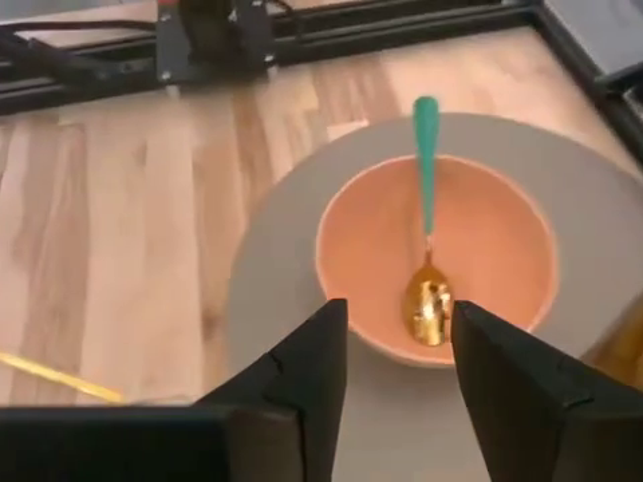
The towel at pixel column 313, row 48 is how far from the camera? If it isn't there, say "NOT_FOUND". NOT_FOUND
distance from camera to the surface at column 85, row 101? Estimated at 19.0 inches.
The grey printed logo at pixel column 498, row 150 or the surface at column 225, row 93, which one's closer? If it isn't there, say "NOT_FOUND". NOT_FOUND
Where in the image can you see a bowl? If it isn't there, say "NOT_FOUND". column 441, row 261
